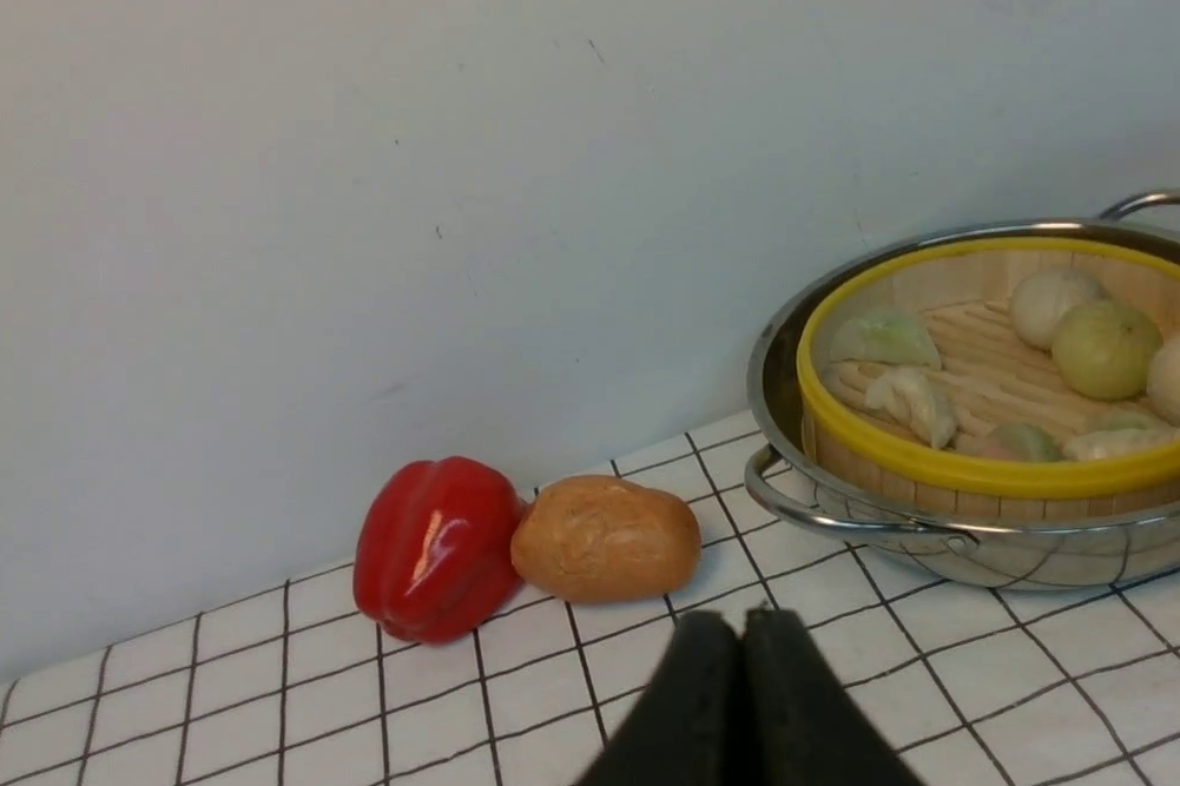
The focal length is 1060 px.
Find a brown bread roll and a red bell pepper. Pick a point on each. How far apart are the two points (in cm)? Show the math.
Brown bread roll: pixel (606, 537), depth ≈ 50.1 cm
Red bell pepper: pixel (434, 548), depth ≈ 51.0 cm
Difference in the image plane ≈ 8.4 cm
Depth difference = 51.0 − 50.1 = 0.9 cm
Total distance = √(difference in the image plane² + depth difference²) = √(8.4² + 0.9²) = 8.4 cm
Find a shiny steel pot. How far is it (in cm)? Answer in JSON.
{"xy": [1017, 548], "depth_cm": 44.9}
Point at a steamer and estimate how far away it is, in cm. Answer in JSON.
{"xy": [1017, 376], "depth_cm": 56.4}
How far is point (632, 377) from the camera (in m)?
0.619
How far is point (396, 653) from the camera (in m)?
0.533
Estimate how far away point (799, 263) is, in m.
0.622
